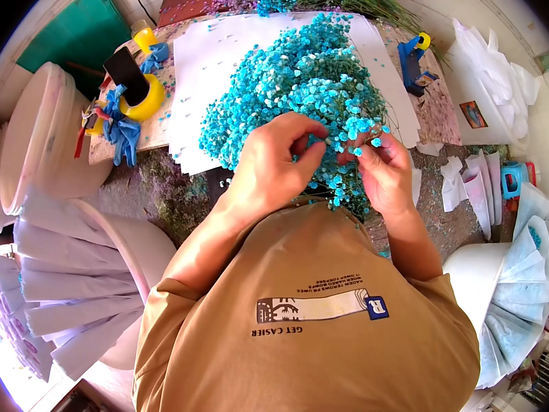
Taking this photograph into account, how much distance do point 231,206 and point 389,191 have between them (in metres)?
0.183

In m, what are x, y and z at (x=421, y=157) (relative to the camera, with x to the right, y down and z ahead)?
(0.998, -0.344, 1.157)

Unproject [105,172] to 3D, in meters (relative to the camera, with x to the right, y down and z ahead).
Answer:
(-1.100, -0.228, 1.041)

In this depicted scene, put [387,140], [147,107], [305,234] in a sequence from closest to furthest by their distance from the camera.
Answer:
1. [387,140]
2. [305,234]
3. [147,107]

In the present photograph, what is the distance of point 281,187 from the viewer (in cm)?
20.2

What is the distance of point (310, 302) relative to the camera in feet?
0.660

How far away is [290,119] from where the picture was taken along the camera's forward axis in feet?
0.665

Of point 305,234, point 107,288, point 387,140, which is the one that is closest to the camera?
point 387,140

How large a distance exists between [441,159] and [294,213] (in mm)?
1492

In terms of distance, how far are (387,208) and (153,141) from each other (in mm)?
528

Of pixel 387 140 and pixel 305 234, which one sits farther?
pixel 305 234

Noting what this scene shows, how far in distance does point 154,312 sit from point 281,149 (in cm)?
27.2

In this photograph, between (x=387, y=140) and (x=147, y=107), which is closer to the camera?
(x=387, y=140)

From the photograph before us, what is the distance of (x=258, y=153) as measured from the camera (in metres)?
0.198

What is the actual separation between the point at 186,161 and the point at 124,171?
3.301ft

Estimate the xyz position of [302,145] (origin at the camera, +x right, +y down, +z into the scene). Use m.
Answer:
(0.032, -0.070, 0.238)

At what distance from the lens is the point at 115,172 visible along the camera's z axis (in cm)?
106.9

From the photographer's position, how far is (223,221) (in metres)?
0.227

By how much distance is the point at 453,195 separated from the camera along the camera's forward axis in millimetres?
1101

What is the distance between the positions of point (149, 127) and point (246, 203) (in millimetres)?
441

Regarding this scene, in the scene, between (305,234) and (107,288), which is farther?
(107,288)

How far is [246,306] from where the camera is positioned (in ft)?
0.675

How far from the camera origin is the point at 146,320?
234 millimetres
